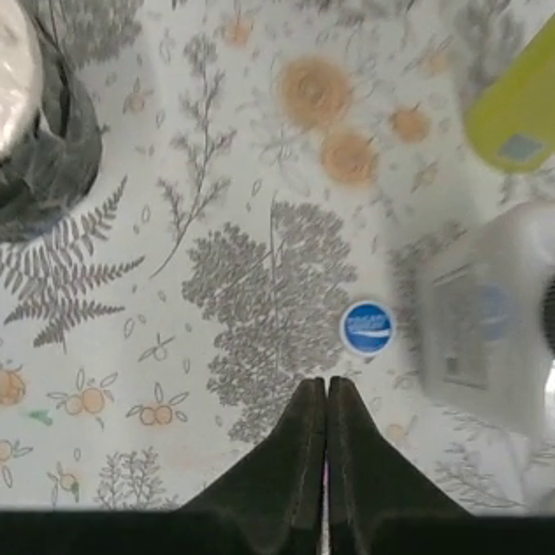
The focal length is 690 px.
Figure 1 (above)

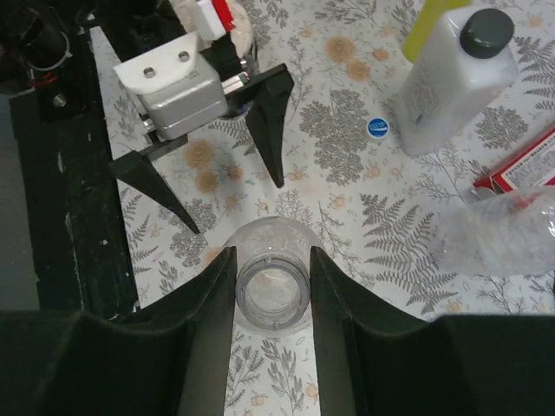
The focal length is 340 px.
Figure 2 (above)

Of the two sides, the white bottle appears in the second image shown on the right.
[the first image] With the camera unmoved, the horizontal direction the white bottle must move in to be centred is left.
